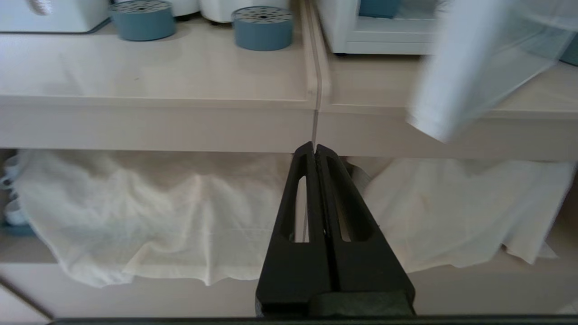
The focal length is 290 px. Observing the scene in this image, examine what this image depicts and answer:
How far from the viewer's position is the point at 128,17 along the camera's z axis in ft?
1.82

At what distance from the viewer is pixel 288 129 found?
459 millimetres

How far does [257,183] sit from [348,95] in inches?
14.25

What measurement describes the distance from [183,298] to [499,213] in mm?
871

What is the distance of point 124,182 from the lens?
27.53 inches

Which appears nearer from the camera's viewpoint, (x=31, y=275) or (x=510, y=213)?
(x=510, y=213)

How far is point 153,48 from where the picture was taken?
0.56 m

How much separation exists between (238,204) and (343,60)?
41.0 cm

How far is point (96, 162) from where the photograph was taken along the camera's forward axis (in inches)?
29.22

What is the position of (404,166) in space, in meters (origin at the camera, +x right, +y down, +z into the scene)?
(0.252, 0.005, 0.649)

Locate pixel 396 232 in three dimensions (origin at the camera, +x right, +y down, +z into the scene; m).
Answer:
(0.276, 0.177, 0.762)

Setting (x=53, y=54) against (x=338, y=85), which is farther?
(x=53, y=54)

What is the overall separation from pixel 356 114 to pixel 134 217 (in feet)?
2.01

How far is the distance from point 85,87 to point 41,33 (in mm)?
300

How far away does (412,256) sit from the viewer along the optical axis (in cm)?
75.2

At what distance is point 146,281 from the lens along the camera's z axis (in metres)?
0.80

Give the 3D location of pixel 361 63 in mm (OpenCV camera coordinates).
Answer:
(126, -178, 522)

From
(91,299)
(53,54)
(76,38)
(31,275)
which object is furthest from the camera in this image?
(91,299)

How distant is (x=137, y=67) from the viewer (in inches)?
19.53

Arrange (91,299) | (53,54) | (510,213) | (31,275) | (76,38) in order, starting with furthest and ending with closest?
(91,299), (31,275), (510,213), (76,38), (53,54)

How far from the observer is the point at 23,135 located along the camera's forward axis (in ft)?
1.54

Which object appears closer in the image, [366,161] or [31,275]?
[366,161]

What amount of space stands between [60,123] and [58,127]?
1.1 cm
